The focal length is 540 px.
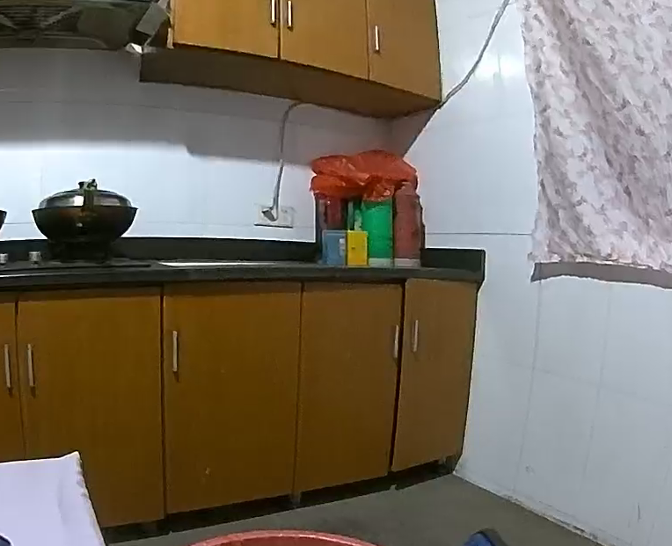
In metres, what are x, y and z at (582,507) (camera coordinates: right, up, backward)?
(0.831, -0.697, -1.503)

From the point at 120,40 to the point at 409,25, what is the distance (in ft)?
3.659

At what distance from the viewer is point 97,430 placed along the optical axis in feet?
4.107

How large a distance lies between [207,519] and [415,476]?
84.2 cm

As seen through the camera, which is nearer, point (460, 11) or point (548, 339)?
point (548, 339)

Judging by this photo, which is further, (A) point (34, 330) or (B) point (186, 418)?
(B) point (186, 418)

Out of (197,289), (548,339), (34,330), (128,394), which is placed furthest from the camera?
(548,339)

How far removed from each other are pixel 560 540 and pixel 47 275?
5.493 ft

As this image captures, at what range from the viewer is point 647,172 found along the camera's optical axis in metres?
1.390

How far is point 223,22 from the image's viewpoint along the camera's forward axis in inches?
64.42

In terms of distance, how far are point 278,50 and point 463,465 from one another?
164.9cm

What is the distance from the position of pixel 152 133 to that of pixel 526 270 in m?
1.403

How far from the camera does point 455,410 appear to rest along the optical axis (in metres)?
1.939

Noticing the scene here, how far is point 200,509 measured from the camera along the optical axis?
148.8 cm

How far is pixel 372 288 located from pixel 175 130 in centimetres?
93.9

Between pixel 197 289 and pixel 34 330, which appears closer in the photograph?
pixel 34 330

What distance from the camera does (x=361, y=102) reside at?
221.5 centimetres

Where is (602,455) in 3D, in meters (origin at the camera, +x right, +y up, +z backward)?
(0.857, -0.510, -1.477)

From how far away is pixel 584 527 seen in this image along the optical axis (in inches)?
58.17

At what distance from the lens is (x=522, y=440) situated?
1.751m

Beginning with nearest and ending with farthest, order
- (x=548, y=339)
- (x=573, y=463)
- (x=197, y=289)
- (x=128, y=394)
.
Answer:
(x=128, y=394)
(x=197, y=289)
(x=573, y=463)
(x=548, y=339)

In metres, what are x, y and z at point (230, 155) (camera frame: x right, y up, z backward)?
(-0.393, 0.466, -2.044)

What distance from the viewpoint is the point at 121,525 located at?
4.217ft
